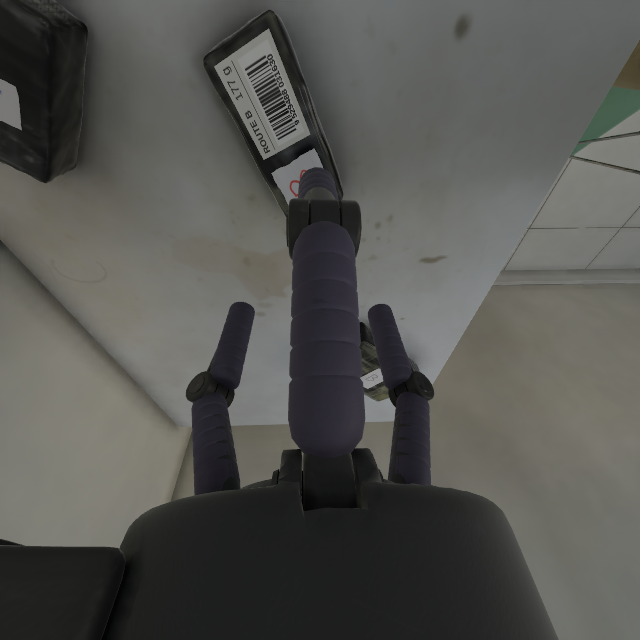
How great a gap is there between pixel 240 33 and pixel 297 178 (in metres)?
0.089

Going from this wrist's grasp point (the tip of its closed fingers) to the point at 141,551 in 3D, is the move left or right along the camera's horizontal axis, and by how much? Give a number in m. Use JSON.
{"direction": "left", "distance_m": 0.023}

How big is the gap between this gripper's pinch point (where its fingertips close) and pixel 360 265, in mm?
219

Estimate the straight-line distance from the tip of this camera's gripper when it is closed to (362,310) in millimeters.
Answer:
272

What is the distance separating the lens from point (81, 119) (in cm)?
21.8

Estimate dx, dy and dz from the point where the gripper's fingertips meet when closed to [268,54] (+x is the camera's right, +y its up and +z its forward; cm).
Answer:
(-3.0, 15.6, 4.1)

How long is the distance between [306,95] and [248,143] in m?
0.055

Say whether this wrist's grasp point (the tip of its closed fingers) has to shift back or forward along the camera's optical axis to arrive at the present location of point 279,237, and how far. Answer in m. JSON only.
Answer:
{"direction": "forward", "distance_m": 0.175}

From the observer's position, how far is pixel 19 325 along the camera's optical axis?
31.9cm

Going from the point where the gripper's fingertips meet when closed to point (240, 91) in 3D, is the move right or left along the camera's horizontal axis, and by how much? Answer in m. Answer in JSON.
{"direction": "left", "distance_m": 0.052}

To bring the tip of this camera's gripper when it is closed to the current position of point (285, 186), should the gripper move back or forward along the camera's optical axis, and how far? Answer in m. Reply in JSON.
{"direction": "forward", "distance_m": 0.099}

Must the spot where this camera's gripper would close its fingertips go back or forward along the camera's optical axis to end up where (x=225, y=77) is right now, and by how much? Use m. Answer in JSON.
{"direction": "forward", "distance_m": 0.049}

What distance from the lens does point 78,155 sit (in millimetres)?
241

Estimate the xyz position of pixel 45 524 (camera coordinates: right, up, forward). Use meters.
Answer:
(-0.359, -0.267, 0.346)

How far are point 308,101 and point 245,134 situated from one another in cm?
5.3

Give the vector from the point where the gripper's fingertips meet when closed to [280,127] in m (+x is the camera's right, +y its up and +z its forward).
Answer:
(-0.026, 0.129, 0.069)

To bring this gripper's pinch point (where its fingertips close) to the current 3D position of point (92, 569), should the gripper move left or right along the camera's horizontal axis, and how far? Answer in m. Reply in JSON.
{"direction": "left", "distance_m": 0.025}

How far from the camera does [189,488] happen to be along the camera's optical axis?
0.658 m

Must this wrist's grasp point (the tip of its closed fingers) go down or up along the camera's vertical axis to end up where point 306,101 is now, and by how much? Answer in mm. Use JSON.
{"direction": "up", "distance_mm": 141}

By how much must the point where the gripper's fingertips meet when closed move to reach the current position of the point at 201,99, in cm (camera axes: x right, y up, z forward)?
(-9.3, 16.3, 8.5)
